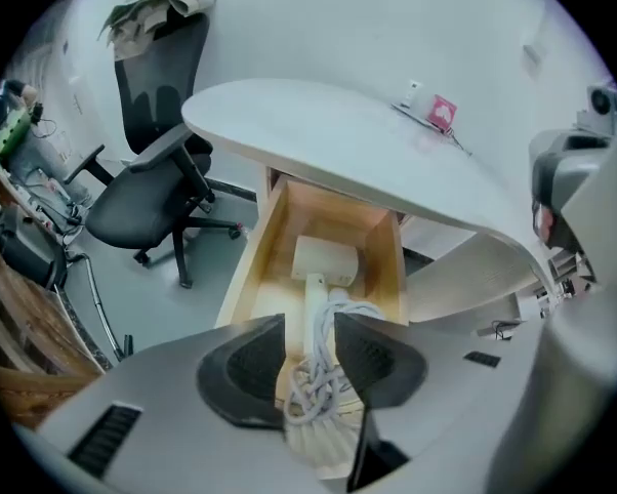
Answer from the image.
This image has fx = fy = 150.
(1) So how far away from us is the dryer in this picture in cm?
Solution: Close to 22.8 cm.
